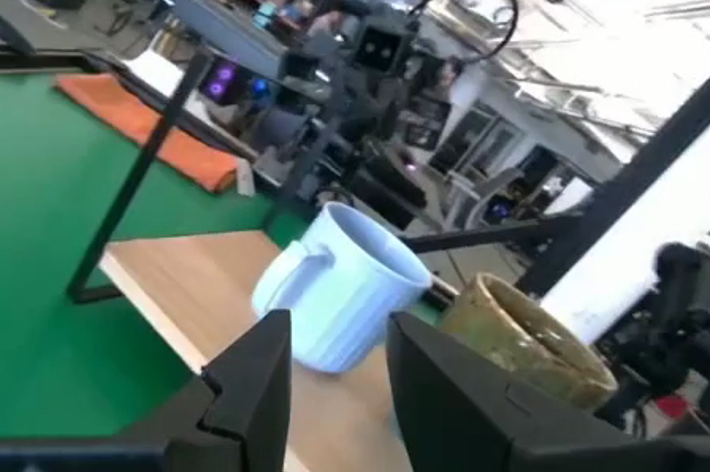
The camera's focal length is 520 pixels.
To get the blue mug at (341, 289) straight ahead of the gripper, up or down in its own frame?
down
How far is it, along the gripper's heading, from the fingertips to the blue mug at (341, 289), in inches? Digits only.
7.3
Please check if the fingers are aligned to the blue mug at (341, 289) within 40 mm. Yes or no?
No.
